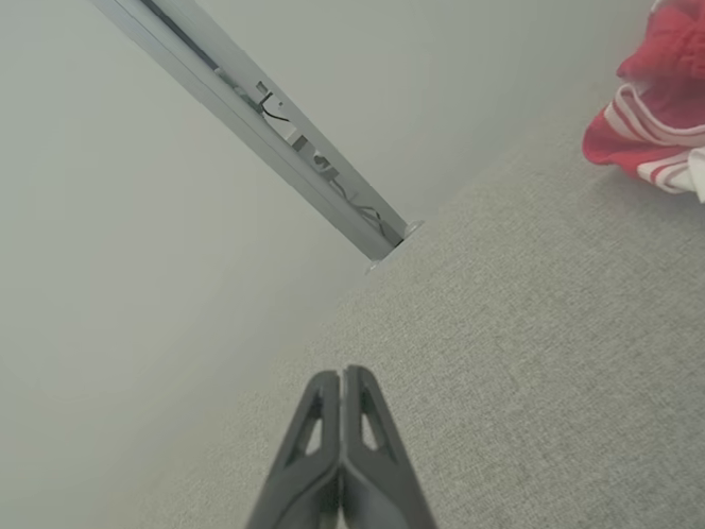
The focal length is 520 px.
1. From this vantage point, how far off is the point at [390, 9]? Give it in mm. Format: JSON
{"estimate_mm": 616}
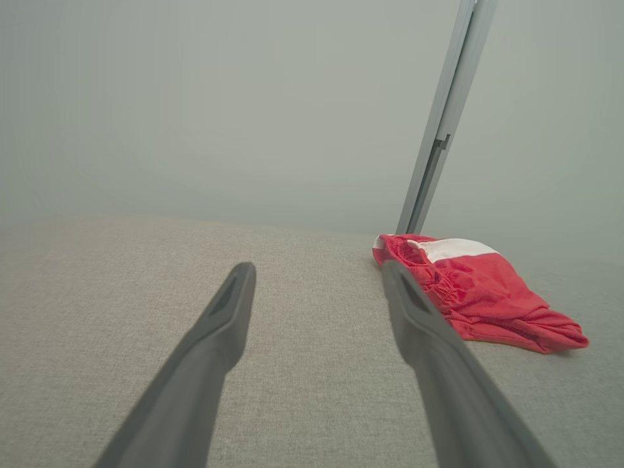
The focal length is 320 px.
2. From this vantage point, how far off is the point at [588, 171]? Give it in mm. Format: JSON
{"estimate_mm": 757}
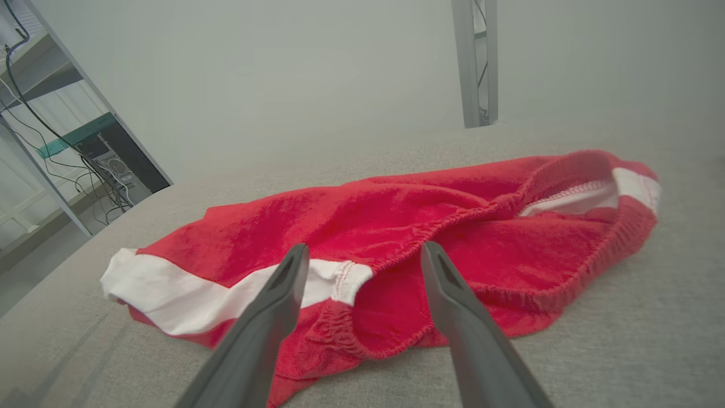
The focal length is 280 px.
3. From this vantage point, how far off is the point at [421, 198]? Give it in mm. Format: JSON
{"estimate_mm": 184}
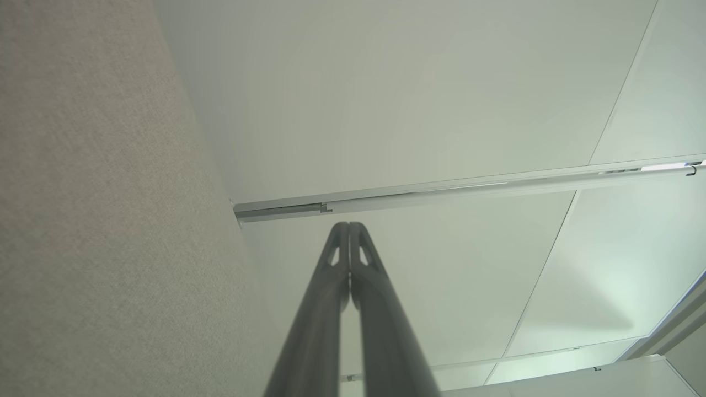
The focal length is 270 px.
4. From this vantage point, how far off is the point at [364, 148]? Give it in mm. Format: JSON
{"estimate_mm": 671}
